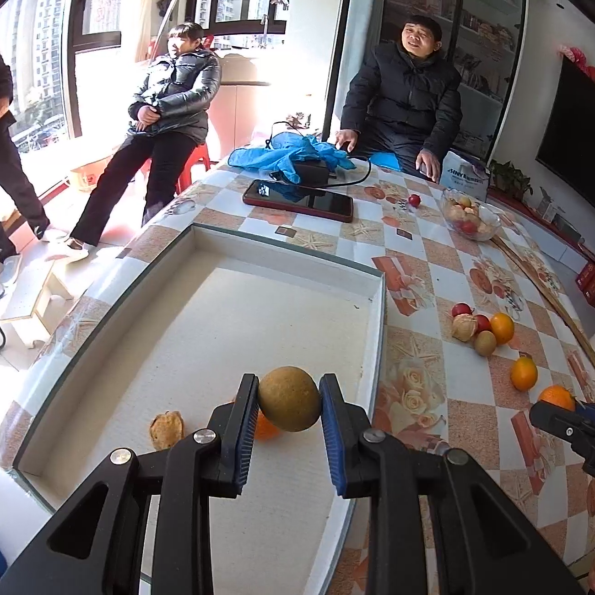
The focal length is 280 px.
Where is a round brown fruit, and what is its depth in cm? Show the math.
Position in the image: (289, 399)
Edge pixels: (262, 413), (315, 386)
Span in the image = √((315 − 262)² + (413 − 386)²) = 59 px
Physical span ≈ 2.3 cm
Depth = focal length × physical span ÷ span in the image = 280 × 2.3 ÷ 59 = 10.9 cm
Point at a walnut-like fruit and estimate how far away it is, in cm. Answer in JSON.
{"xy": [167, 429], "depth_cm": 14.9}
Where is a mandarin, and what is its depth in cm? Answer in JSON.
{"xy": [266, 430], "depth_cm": 15.9}
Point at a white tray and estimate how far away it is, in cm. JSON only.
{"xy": [249, 256], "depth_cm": 28.8}
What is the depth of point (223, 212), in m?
0.36
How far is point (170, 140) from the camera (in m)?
1.07
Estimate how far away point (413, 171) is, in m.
0.98
